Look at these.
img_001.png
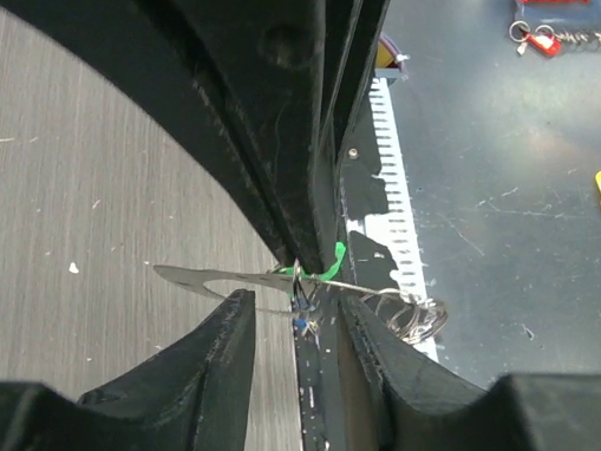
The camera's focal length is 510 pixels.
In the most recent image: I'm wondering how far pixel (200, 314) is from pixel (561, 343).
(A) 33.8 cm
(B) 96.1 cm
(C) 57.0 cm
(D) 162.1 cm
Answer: A
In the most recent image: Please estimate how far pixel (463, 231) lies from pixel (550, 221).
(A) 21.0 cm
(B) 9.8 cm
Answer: B
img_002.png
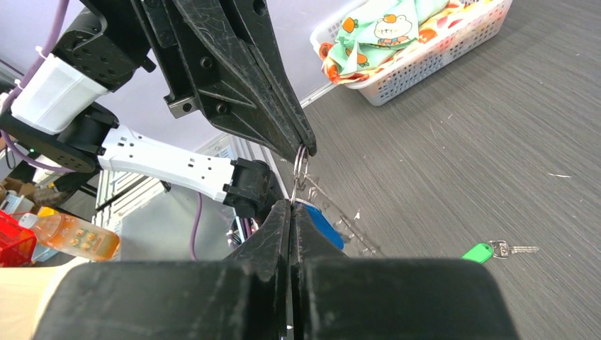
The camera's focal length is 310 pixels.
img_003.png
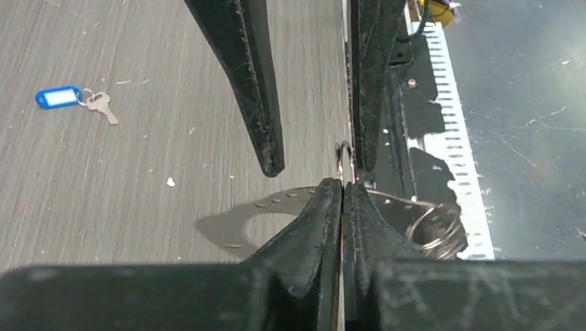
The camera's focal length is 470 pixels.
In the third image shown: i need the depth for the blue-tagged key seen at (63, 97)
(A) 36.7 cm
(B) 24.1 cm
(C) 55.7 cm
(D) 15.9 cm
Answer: C
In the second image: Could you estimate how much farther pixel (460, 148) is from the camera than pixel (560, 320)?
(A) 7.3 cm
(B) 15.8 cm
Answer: B
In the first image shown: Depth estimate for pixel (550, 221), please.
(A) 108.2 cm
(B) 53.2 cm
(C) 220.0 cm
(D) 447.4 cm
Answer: B
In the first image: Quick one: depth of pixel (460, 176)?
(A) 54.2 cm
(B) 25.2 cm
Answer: A
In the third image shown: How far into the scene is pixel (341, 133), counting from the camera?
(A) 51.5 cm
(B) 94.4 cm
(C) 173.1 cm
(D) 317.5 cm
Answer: A
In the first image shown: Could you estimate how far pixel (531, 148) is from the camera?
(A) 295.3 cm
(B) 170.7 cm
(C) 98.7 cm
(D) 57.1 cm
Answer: D
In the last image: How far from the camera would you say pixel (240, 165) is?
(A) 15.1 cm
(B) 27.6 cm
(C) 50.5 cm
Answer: C
